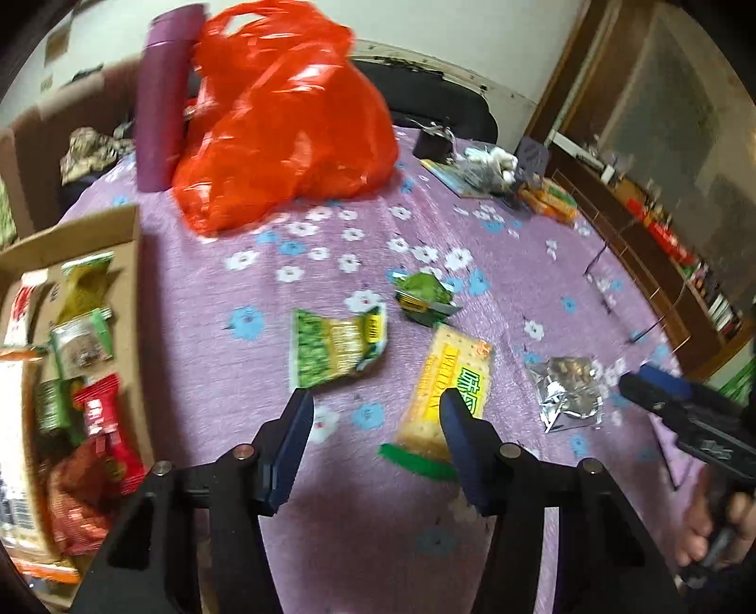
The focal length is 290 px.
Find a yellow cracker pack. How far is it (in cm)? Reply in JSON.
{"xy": [449, 378], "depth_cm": 17.2}
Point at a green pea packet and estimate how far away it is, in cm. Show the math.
Position in the image: (336, 347)
Opposite edges: (290, 349), (386, 342)
Apparent size = √((386 - 290)² + (349 - 342)²) = 96 px
True size ≈ 5.7 cm
Distance from the camera = focal length · true size / apparent size = 290 · 5.7 / 96 = 17.2 cm
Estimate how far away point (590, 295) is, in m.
0.322
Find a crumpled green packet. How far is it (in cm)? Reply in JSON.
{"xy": [423, 298], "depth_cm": 19.7}
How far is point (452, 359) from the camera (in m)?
0.181
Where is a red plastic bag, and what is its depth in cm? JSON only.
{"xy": [284, 118], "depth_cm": 19.2}
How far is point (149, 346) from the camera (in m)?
0.147
